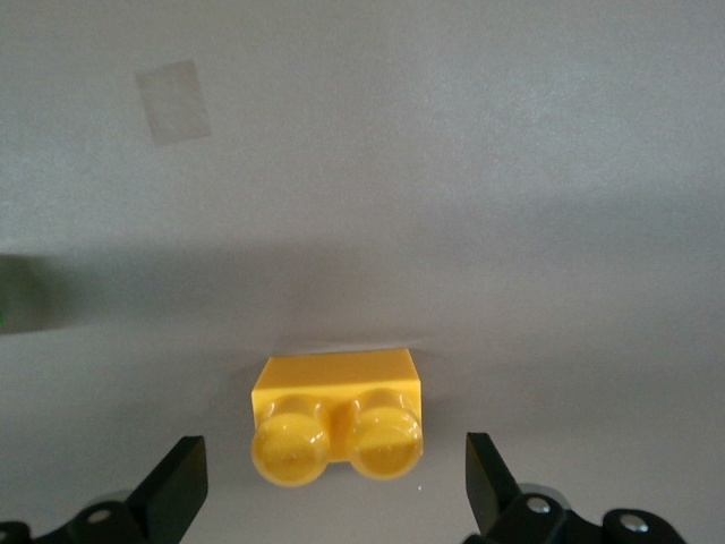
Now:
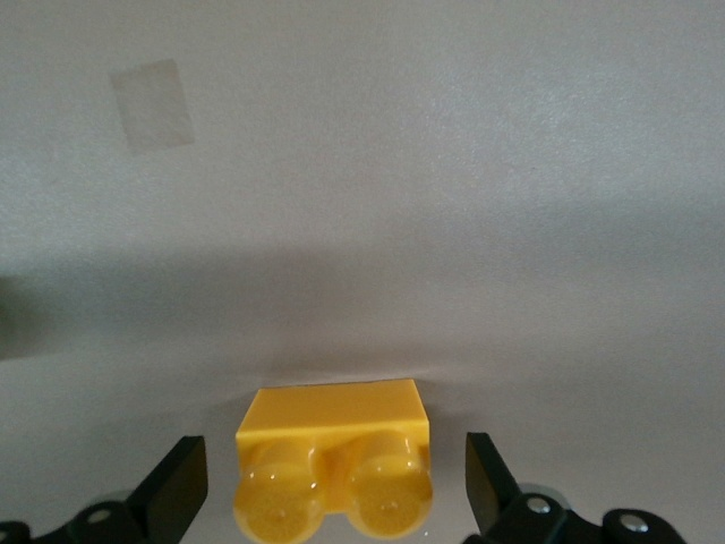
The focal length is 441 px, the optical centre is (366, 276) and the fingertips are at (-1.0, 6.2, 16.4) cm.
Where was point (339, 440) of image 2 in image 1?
[342, 397]
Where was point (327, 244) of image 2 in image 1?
[331, 226]
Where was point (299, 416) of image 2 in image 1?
[306, 378]
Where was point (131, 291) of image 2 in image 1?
[155, 269]
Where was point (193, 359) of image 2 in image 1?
[210, 330]
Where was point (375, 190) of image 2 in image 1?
[373, 178]
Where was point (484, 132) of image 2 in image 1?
[472, 125]
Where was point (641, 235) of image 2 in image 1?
[615, 218]
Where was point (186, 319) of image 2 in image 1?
[203, 294]
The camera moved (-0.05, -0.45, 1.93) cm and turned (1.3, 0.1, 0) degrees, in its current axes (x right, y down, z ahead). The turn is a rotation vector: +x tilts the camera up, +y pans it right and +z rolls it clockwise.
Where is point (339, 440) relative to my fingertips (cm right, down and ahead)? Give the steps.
Match in image 1: (342, 397)
Lens distortion: small
Without the rotation = (342, 397) rotated by (-1.3, -0.1, 0) degrees = (341, 408)
Disparity in y = 408 - 440 = -32 px
Pixels from centre = 408 - 276 = 132 px
Depth = (focal length * move down - pixels from centre * move ahead) / disparity = (441 * (-0.45) - 132 * 1.93) / (-32) = (-198.45 - 254.76) / (-32) = -453.21 / (-32) = 14.2 cm
Right of the camera = (x - centre x) * depth / focal length = (339 - 366) * 14.2 / 441 = -0.9 cm
Down from the camera = (y - centre y) * depth / focal length = (440 - 276) * 14.2 / 441 = 5.3 cm
Offset = (right, down, depth) - fingertips = (-0.9, 5.3, 14.2) - (-1.0, 6.2, 16.4) = (0.1, -0.9, -2.2) cm
Is that point where the fingertips would close? maybe
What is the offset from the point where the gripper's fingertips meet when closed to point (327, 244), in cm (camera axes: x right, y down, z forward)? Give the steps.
Match in image 1: (331, 226)
Lens distortion: small
Without the rotation = (331, 226) rotated by (-1.3, -0.1, 0) degrees = (330, 236)
Disparity in y = 236 - 244 = -8 px, too small to triangulate
Depth by eye: about 16.6 cm
Right of the camera = (x - centre x) * depth / focal length = (327 - 366) * 16.6 / 441 = -1.5 cm
Down from the camera = (y - centre y) * depth / focal length = (244 - 276) * 16.6 / 441 = -1.2 cm
Offset = (right, down, depth) - fingertips = (-1.5, -1.2, 16.6) - (-1.0, 6.2, 16.4) = (-0.5, -7.4, 0.2) cm
Is that point where the fingertips would close? no
